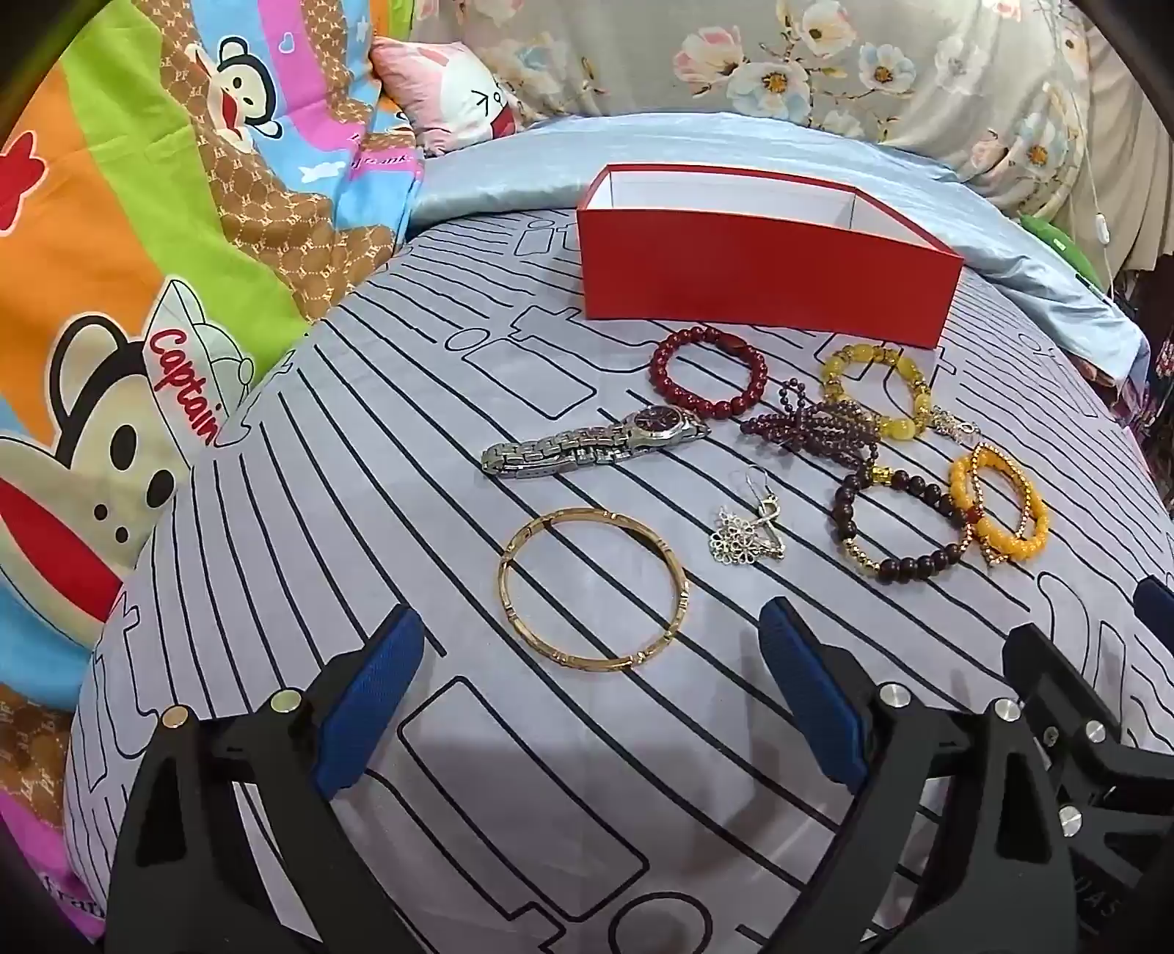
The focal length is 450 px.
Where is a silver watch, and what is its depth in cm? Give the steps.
Pixel: (650, 428)
Opposite edges: (484, 471), (699, 417)
Apparent span = √((699 - 484)² + (471 - 417)²) = 222 px
Actual span ≈ 8.9 cm
Depth = focal length × actual span / apparent span = 450 × 8.9 / 222 = 18.0 cm
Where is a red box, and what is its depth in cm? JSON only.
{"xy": [674, 243], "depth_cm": 20.6}
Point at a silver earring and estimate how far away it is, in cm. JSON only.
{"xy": [735, 541], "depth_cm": 14.4}
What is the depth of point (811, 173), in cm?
46.7
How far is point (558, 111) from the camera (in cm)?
90.7
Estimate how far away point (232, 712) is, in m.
0.104
